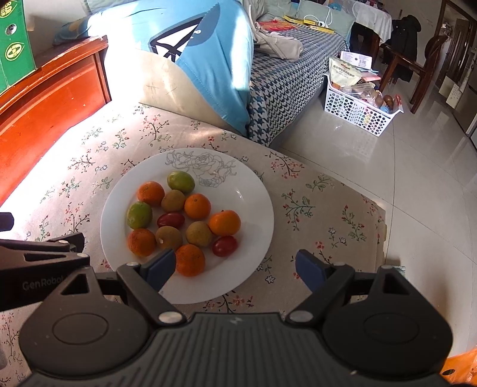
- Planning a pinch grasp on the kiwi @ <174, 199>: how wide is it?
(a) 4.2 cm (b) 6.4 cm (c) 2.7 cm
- c
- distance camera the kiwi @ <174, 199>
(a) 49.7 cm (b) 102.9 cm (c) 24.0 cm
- c
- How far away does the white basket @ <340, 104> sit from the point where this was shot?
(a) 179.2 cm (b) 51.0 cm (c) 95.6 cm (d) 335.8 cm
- c
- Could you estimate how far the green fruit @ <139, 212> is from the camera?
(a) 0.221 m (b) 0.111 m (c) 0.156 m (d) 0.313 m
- a
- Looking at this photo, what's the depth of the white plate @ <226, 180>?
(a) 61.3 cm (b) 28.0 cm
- b
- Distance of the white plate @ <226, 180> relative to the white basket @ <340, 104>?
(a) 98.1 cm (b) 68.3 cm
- a
